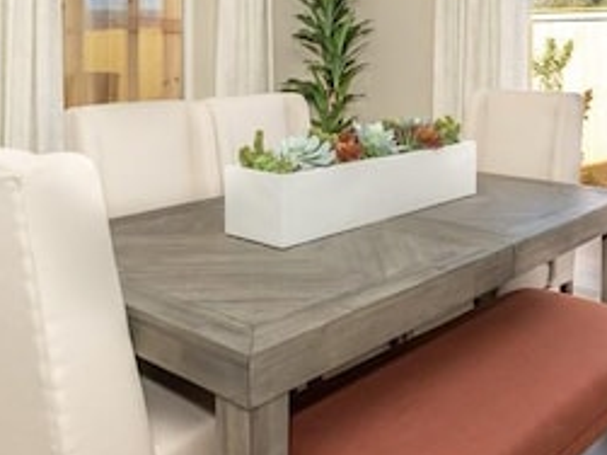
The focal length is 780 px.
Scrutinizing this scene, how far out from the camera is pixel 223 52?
3794 millimetres

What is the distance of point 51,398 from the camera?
1.36 meters

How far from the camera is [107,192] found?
2359mm

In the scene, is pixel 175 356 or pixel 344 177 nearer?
pixel 175 356

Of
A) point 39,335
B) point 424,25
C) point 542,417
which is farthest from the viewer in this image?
point 424,25

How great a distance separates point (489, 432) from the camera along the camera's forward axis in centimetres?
163

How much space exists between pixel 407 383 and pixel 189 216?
792 millimetres

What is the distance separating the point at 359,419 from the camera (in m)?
1.67

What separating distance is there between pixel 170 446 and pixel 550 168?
182 cm

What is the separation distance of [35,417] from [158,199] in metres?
1.17

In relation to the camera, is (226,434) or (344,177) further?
(344,177)

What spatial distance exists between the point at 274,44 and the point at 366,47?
1.78 ft

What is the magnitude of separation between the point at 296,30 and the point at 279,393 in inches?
127

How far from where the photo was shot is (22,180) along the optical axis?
4.11 feet

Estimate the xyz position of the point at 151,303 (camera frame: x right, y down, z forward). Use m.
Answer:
(-0.29, 0.14, 1.51)

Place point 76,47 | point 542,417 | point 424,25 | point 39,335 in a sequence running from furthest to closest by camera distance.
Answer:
point 424,25
point 76,47
point 542,417
point 39,335

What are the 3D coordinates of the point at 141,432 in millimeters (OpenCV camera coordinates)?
(-296, 367, 1491)

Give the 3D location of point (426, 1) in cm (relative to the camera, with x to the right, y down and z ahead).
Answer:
(66, -121, 401)

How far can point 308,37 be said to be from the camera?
4147 mm

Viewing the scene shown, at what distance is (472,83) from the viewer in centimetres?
374

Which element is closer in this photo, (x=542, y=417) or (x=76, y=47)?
(x=542, y=417)

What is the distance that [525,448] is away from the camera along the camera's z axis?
1.63m

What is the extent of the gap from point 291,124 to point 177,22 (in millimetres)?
1210
